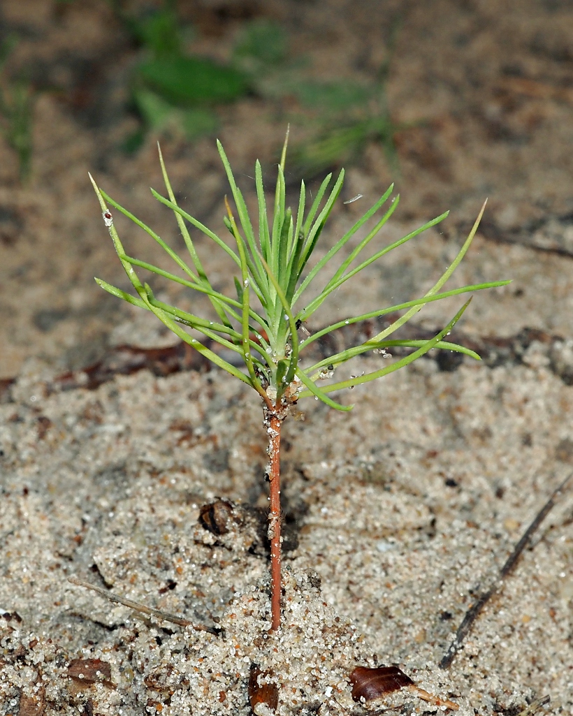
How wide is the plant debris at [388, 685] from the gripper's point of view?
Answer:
about 0.4 cm
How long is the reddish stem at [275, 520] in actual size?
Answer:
about 2.8 cm
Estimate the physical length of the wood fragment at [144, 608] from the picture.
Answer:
about 2.2 cm
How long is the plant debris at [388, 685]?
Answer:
about 1.5 cm
